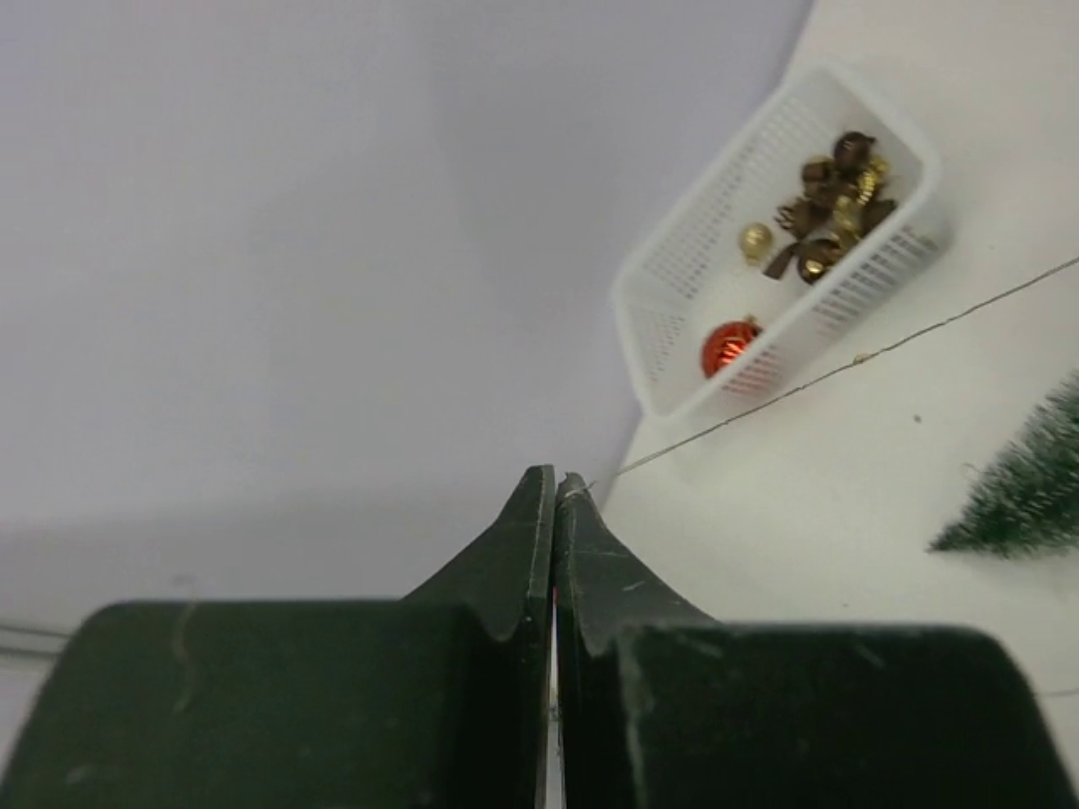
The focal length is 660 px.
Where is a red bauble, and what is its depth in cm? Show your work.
Position in the image: (729, 341)
Endpoints: (702, 367), (751, 318)
Span in pixels = √((751 − 702)² + (367 − 318)²) = 69 px
Physical span ≈ 7.1 cm
Depth = focal length × physical span / span in pixels = 660 × 7.1 / 69 = 67.9 cm
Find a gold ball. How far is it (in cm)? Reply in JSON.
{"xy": [754, 240], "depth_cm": 75.0}
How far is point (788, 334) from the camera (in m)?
0.602
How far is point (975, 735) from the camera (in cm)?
3.0
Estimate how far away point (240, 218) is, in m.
0.644
